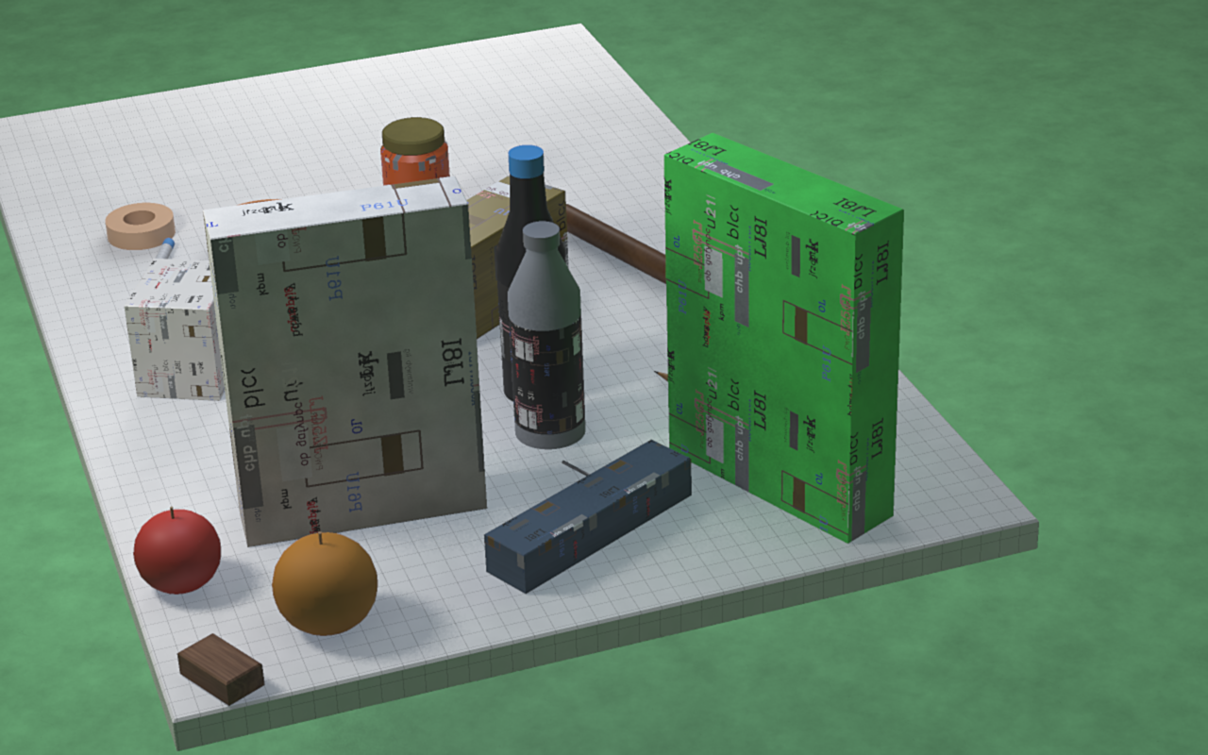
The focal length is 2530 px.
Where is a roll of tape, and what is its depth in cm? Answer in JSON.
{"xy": [140, 226], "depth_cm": 249.9}
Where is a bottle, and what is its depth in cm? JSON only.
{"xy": [545, 344], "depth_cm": 210.2}
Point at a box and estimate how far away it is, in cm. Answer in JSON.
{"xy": [175, 332], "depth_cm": 220.9}
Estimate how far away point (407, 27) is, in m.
4.57
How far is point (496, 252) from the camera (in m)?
2.17
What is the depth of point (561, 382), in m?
2.12
